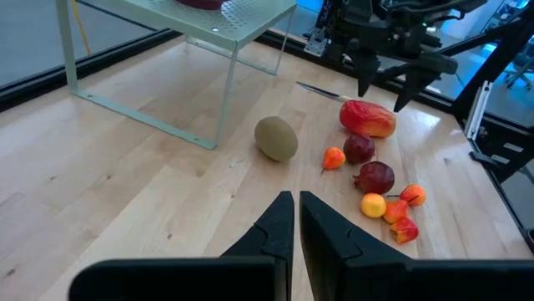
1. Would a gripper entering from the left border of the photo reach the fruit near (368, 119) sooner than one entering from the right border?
no
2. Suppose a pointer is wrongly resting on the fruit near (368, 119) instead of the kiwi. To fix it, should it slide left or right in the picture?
left
